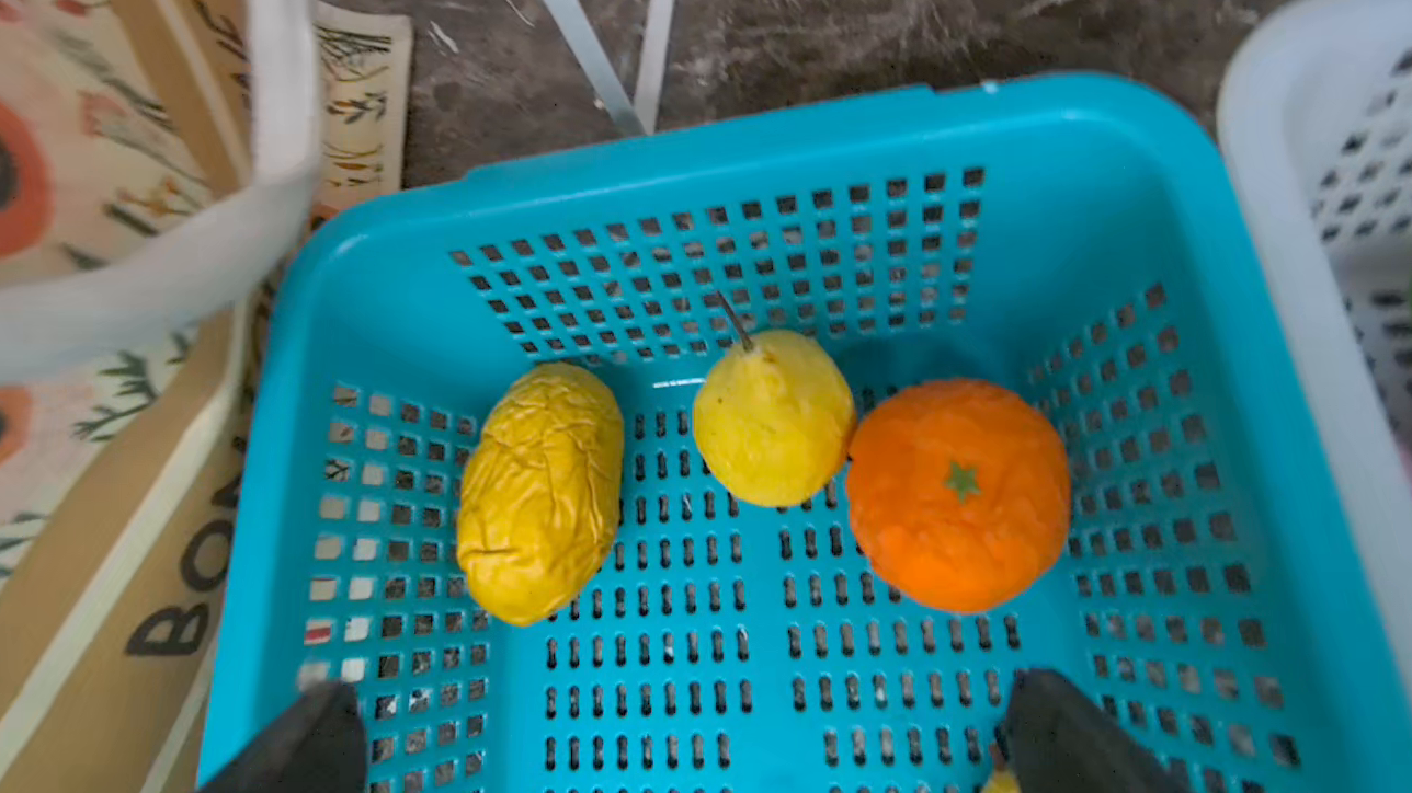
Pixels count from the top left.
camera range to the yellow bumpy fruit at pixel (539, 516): 9.5 in
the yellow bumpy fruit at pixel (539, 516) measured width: 2.1 in
